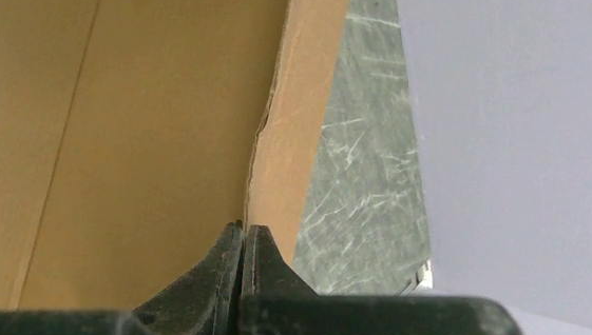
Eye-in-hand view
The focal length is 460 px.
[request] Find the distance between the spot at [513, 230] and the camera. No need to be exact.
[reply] Roughly 59 cm from the viewpoint.
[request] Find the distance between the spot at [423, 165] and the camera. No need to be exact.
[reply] Roughly 63 cm from the viewpoint.
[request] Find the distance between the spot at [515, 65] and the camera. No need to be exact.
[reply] Roughly 51 cm from the viewpoint.
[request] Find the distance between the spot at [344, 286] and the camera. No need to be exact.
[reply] Roughly 52 cm from the viewpoint.
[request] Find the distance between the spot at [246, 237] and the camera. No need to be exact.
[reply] Roughly 13 cm from the viewpoint.
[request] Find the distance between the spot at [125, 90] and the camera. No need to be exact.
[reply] Roughly 28 cm from the viewpoint.
